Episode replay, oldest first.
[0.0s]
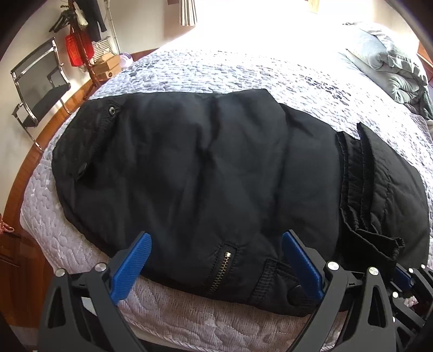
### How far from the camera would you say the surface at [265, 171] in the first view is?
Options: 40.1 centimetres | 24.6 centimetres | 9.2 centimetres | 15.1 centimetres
15.1 centimetres

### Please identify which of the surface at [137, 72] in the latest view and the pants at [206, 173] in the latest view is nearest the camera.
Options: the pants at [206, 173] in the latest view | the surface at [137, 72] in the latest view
the pants at [206, 173] in the latest view

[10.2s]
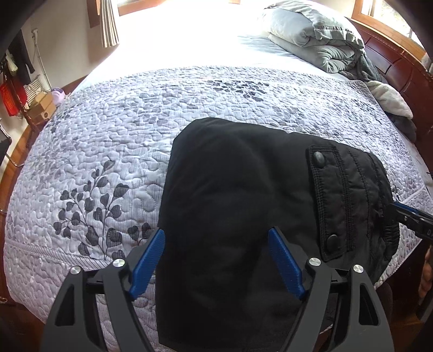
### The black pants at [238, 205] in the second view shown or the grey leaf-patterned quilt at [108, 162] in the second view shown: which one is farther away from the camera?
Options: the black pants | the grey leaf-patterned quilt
the grey leaf-patterned quilt

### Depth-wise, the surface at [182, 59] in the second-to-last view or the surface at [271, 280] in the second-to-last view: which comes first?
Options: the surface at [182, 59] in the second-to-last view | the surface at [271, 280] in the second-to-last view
the surface at [271, 280] in the second-to-last view

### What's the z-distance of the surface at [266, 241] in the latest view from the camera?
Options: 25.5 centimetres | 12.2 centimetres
12.2 centimetres

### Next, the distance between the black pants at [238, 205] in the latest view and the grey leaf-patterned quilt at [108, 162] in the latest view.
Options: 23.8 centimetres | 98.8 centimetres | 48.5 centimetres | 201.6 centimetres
23.8 centimetres

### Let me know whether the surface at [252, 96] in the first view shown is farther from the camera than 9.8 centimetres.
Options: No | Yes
Yes

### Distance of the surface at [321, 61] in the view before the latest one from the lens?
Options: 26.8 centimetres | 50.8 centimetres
50.8 centimetres

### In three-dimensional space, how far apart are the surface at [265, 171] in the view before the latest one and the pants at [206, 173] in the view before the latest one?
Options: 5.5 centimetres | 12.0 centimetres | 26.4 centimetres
5.5 centimetres

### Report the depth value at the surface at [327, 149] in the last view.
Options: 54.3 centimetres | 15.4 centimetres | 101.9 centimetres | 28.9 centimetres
15.4 centimetres

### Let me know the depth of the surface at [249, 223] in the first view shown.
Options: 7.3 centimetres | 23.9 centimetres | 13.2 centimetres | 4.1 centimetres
13.2 centimetres

